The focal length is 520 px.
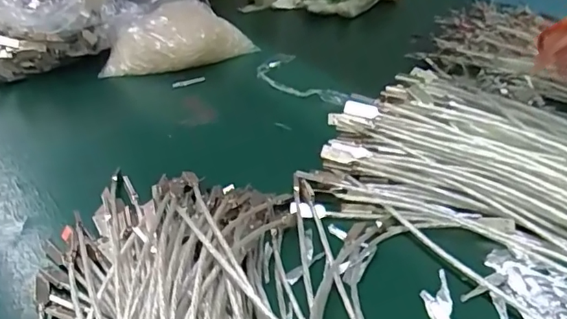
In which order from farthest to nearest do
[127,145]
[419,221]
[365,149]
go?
[127,145], [365,149], [419,221]

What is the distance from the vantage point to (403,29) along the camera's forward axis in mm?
890

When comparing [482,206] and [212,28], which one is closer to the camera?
[482,206]

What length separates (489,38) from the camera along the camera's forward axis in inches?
30.68

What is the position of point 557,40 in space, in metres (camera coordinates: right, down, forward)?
(0.276, -0.121, 0.584)

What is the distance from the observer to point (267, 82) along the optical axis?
2.347ft

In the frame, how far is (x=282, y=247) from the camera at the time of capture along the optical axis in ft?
1.476

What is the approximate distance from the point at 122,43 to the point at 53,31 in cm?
10.0

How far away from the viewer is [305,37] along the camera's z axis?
3.038ft

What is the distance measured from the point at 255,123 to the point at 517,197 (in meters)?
0.337

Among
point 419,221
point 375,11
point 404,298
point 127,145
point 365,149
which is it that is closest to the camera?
point 404,298

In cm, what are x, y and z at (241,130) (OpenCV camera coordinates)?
(-5.7, -3.9, 69.5)

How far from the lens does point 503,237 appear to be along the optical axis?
459mm

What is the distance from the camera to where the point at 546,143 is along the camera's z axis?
1.583ft

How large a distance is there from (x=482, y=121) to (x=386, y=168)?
0.095 meters

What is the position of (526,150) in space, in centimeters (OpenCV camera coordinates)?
(20.5, -0.7, 48.0)

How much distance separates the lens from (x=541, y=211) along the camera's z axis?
0.454 m

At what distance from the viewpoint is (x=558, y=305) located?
0.401 meters

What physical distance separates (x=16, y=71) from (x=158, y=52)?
0.709 feet

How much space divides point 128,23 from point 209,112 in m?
0.223

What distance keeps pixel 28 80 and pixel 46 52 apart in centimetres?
5.3

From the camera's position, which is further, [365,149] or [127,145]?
[127,145]

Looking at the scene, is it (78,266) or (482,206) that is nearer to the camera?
(78,266)
